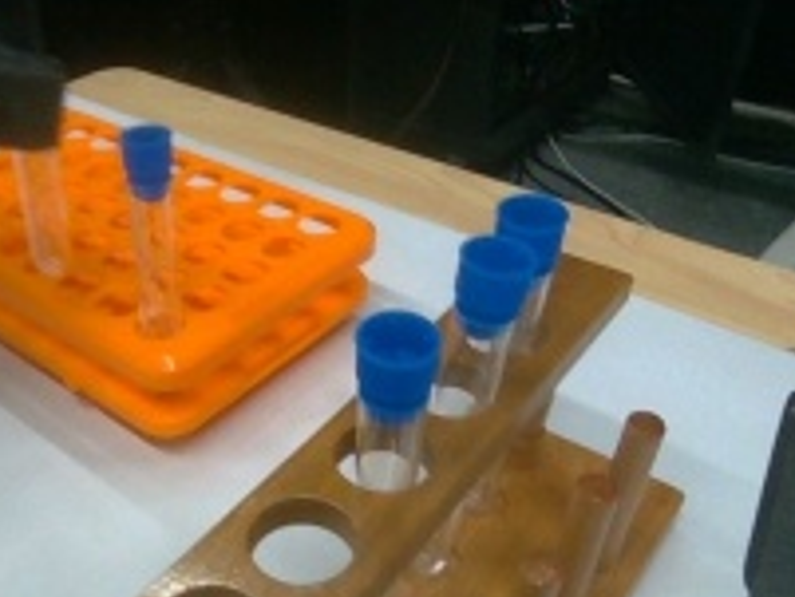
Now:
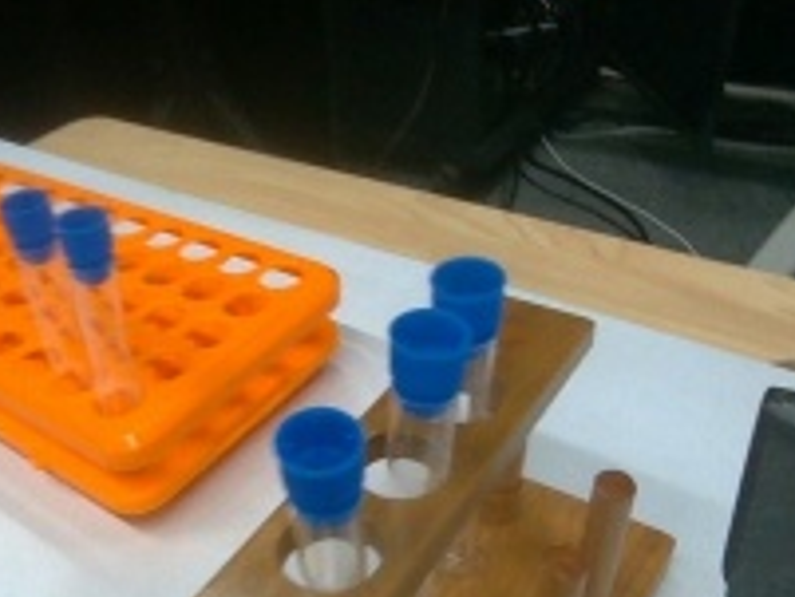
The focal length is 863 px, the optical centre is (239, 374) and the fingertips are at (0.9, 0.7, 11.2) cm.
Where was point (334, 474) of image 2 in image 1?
[411, 368]
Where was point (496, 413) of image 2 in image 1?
[538, 351]
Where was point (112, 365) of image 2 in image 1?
[156, 290]
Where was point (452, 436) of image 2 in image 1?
[502, 364]
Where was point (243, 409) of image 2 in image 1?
[274, 347]
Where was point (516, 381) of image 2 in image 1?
[557, 325]
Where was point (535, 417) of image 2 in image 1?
[570, 362]
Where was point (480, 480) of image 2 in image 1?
[514, 418]
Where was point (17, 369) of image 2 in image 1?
[55, 291]
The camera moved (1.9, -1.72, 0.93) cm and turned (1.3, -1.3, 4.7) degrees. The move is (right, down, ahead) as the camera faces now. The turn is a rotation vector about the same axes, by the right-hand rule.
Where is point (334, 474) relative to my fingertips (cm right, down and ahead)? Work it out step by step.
Same point in image 1: (411, 368)
Lens distortion: small
With the camera's turn undone = (411, 368) rotated by (-1.3, 1.3, -4.7) degrees = (431, 373)
Shift in y = 373 - 474 = -101 px
Pixels from centre = 373 - 374 = -1 px
Depth = (focal length * move down - pixels from centre * move ahead) / shift = (863 * (-1.72) - (-1) * 0.93) / (-101) = (-1484.36 - (-0.93)) / (-101) = -1483.43 / (-101) = 14.7 cm
Right of the camera = (x - centre x) * depth / focal length = (334 - 239) * 14.7 / 863 = 1.6 cm
Down from the camera = (y - centre y) * depth / focal length = (474 - 374) * 14.7 / 863 = 1.7 cm
Offset = (right, down, depth) - fingertips = (1.6, 1.7, 14.7) - (0.9, 0.7, 11.2) = (0.7, 1.0, 3.5) cm
Is that point where the fingertips would close? no
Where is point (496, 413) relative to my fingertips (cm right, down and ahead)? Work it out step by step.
Same point in image 1: (538, 351)
Lens distortion: small
With the camera's turn undone = (538, 351) rotated by (-1.3, 1.3, -4.7) degrees = (558, 345)
Shift in y = 345 - 413 = -68 px
Pixels from centre = 345 - 374 = -29 px
Depth = (focal length * move down - pixels from centre * move ahead) / shift = (863 * (-1.72) - (-29) * 0.93) / (-68) = (-1484.36 - (-26.97)) / (-68) = -1457.39 / (-68) = 21.4 cm
Right of the camera = (x - centre x) * depth / focal length = (496 - 239) * 21.4 / 863 = 6.4 cm
Down from the camera = (y - centre y) * depth / focal length = (413 - 374) * 21.4 / 863 = 1.0 cm
Offset = (right, down, depth) - fingertips = (6.4, 1.0, 21.4) - (0.9, 0.7, 11.2) = (5.5, 0.3, 10.2) cm
Is that point where the fingertips would close? no
